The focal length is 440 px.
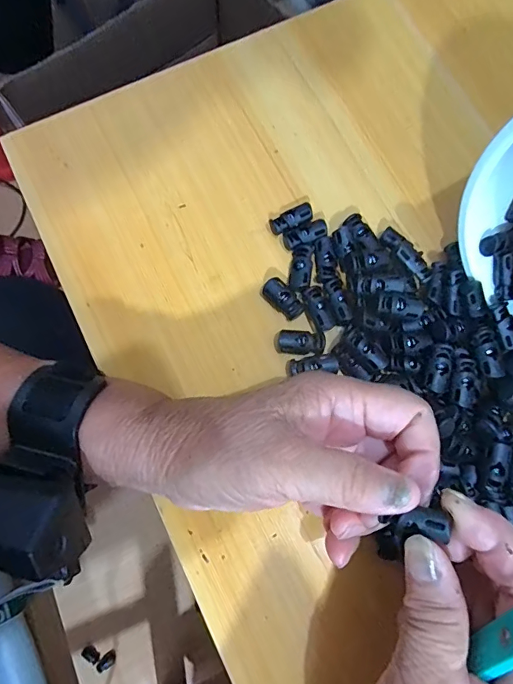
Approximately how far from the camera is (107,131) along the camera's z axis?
30.3cm

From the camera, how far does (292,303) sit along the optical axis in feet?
0.864

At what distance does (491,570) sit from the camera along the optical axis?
0.542 ft

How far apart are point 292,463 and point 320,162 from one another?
212 millimetres

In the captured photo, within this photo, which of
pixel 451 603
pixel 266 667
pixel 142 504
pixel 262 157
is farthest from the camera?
pixel 142 504

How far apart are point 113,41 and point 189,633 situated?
864 mm

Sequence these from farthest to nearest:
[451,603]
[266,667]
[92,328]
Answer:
[92,328], [266,667], [451,603]

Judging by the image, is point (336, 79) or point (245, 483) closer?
point (245, 483)

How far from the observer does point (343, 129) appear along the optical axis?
0.305 m

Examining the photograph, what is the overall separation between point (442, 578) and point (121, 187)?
0.926 feet

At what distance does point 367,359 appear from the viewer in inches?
9.66

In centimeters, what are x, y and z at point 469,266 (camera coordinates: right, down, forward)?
(12.4, -4.4, 25.7)

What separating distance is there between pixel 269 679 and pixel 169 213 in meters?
0.269

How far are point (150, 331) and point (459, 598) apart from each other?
0.199m

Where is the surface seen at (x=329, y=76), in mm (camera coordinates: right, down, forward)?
(52, -190, 317)

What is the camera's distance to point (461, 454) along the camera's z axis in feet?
0.777

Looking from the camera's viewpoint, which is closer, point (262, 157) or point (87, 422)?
point (87, 422)

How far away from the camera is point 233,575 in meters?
0.236

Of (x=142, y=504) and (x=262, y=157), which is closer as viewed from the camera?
(x=262, y=157)

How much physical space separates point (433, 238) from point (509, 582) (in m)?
0.197

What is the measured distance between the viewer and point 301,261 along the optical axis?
0.881 feet

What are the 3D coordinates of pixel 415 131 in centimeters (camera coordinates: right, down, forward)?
(10.9, -14.4, 30.3)

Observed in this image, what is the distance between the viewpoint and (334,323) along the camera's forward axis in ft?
0.851
